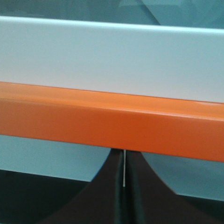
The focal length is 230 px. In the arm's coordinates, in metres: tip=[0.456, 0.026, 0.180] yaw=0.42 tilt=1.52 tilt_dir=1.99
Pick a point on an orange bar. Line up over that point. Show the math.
Orange bar: at (123, 126)
Spot straight below the gripper: (124, 162)
Offset right in the picture ≈ -0.002 m
Offset up in the picture ≈ -0.005 m (as if seen from straight overhead; perspective puts the point's pixel above the landing spot)
Picture right, in the arm's axes = (cos(yaw), sin(yaw)) = (cos(0.42), sin(0.42)) = (0.913, 0.408)
Picture up, in the arm's axes = (-sin(yaw), cos(yaw)) = (-0.408, 0.913)
Move = offset right · picture right + offset up · picture up = -0.002 · (0.913, 0.408) + (-0.005) · (-0.408, 0.913) = (0.000, -0.005) m
New position = tip + move = (0.456, 0.026) + (0.000, -0.005) = (0.456, 0.021) m
Length of the move = √(0.000² + (-0.005)²) = 0.005 m
Lined up before moving (within 0.02 m)? 0.005 < 0.02, so yes
